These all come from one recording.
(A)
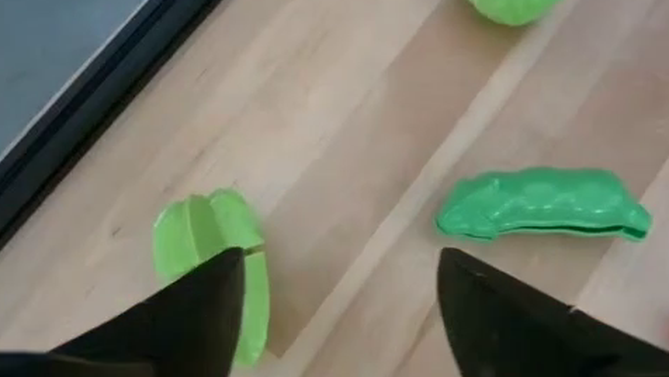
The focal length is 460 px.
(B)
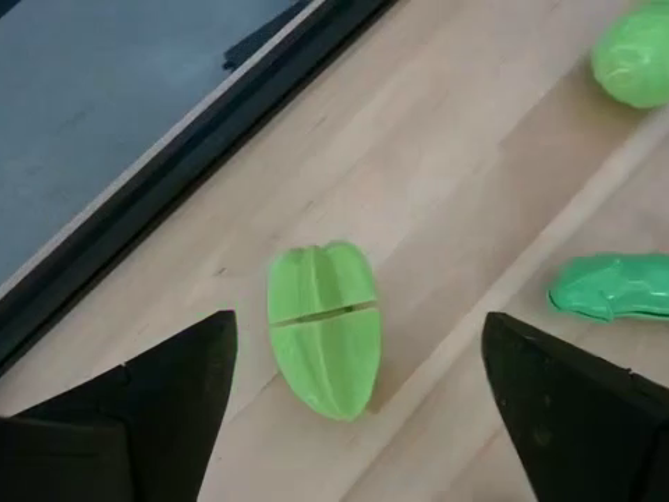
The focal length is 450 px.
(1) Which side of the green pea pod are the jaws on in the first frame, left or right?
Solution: Left
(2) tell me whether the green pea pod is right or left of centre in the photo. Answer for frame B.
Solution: Right
